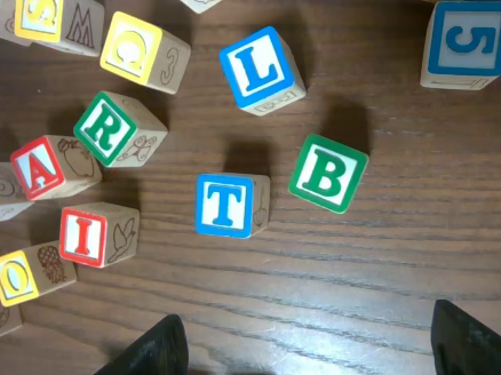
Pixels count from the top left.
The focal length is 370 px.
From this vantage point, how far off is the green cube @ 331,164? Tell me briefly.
Maybe 172 mm.

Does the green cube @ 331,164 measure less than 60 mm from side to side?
Yes.

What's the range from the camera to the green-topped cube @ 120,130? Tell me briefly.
Somewhere near 193 mm.

